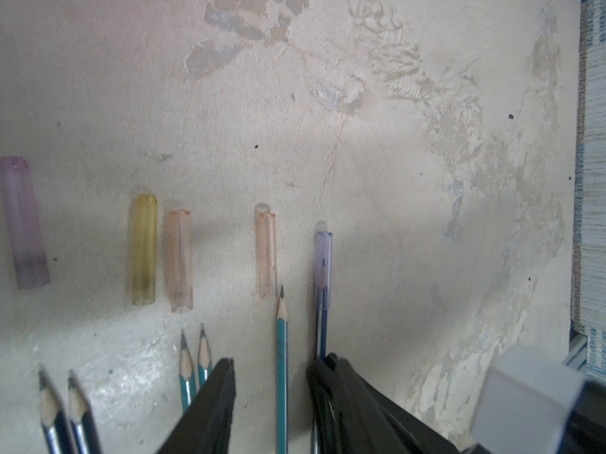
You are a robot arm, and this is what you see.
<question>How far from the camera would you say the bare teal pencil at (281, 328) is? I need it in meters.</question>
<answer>0.170 meters</answer>
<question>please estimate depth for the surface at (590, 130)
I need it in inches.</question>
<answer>18.1 inches</answer>
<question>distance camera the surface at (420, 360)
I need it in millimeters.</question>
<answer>257 millimeters</answer>
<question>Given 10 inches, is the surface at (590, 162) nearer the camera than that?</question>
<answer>no</answer>
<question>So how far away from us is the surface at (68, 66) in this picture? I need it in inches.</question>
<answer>4.2 inches</answer>
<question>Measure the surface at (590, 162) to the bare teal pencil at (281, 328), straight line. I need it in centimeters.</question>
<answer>58.0 centimeters</answer>
